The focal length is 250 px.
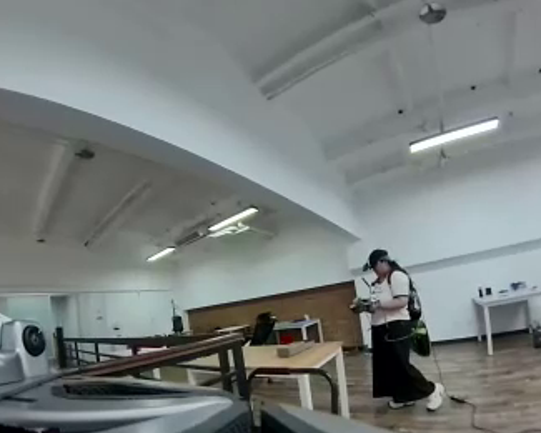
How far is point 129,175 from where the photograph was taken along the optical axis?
12.796ft

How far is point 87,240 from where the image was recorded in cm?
555.3

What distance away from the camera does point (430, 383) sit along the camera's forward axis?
179.2 cm

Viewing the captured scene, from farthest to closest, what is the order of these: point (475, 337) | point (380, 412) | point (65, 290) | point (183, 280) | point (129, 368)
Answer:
point (183, 280) > point (65, 290) > point (475, 337) > point (380, 412) > point (129, 368)

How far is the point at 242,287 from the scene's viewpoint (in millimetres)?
6136

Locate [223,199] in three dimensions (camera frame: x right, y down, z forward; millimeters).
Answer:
(-964, -380, 5262)

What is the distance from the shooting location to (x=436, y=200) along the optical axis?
430.2 cm

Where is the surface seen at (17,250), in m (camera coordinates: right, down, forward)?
(-5.881, 0.415, 4.251)

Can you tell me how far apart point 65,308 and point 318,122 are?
6.84m

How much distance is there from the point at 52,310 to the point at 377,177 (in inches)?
316.13

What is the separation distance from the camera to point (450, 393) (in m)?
1.83

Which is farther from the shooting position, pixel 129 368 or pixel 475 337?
pixel 475 337

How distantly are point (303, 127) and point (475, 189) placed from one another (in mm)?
3213

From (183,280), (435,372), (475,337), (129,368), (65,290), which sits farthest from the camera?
(183,280)

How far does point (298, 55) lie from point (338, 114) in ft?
4.24

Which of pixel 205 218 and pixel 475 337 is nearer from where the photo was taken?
pixel 475 337

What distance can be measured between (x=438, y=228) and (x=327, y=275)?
2.35 meters

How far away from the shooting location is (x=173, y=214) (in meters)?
5.43

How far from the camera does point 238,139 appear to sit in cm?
206.7

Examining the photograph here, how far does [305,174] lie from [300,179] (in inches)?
8.86

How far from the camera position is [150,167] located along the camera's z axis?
3.82 meters

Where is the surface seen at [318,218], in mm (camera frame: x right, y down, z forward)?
(622, 23, 3259)

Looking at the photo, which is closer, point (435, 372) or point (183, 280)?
point (435, 372)
